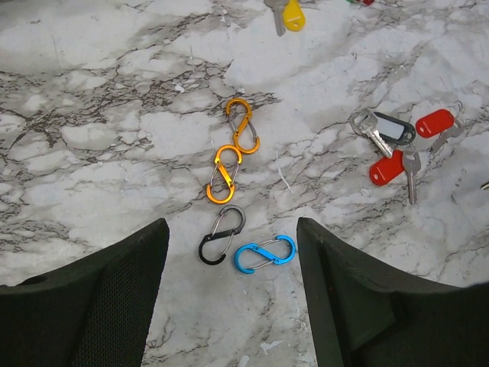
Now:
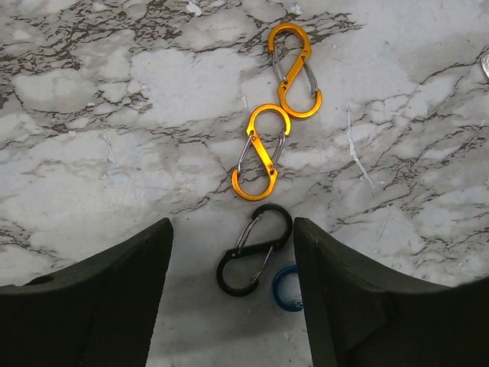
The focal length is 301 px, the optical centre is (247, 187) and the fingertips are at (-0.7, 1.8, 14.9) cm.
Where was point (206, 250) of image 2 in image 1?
[190, 237]
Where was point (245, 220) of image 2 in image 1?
[215, 216]
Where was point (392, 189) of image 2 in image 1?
[305, 195]
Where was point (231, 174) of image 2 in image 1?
[206, 188]
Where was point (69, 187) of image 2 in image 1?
[98, 198]
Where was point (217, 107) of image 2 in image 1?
[195, 147]
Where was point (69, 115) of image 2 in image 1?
[98, 152]
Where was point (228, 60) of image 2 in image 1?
[202, 118]
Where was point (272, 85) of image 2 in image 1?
[229, 133]
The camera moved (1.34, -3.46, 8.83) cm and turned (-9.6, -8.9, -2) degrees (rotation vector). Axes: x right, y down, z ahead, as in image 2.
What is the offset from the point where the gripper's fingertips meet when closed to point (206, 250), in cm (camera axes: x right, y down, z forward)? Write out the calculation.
Match in image 1: (190, 237)
Lens distortion: small
With the camera's turn undone = (190, 237) rotated by (9.6, 8.9, 2) degrees = (237, 184)
Parallax in y = 184 - 250 = -66 px
Pixels from centre = 184 - 187 = -3 px
Depth = (focal length × move down - pixels from centre × move ahead) / parallax = (301 × (-3.46) - (-3) × 8.83) / (-66) = (-1041.46 - (-26.49)) / (-66) = -1014.97 / (-66) = 15.4 cm
Right of the camera = (x - centre x) × depth / focal length = (206 - 247) × 15.4 / 301 = -2.1 cm
Down from the camera = (y - centre y) × depth / focal length = (250 - 187) × 15.4 / 301 = 3.2 cm
From the fingertips = (right, down, depth) - fingertips = (-2.1, 3.2, 15.4) - (-0.7, 1.8, 14.9) = (-1.4, 1.4, 0.5) cm
Is that point where the fingertips would close? maybe
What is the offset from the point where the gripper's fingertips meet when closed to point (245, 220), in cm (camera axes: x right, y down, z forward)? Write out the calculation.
Match in image 1: (215, 216)
Lens distortion: small
With the camera's turn undone = (215, 216) rotated by (9.6, 8.9, 2) degrees = (262, 165)
Parallax in y = 165 - 220 = -55 px
Pixels from centre = 165 - 187 = -22 px
Depth = (focal length × move down - pixels from centre × move ahead) / parallax = (301 × (-3.46) - (-22) × 8.83) / (-55) = (-1041.46 - (-194.26)) / (-55) = -847.2 / (-55) = 15.4 cm
Right of the camera = (x - centre x) × depth / focal length = (245 - 247) × 15.4 / 301 = -0.1 cm
Down from the camera = (y - centre y) × depth / focal length = (220 - 187) × 15.4 / 301 = 1.7 cm
From the fingertips = (right, down, depth) - fingertips = (-0.1, 1.7, 15.4) - (-0.7, 1.8, 14.9) = (0.6, -0.1, 0.5) cm
Is that point where the fingertips would close? yes
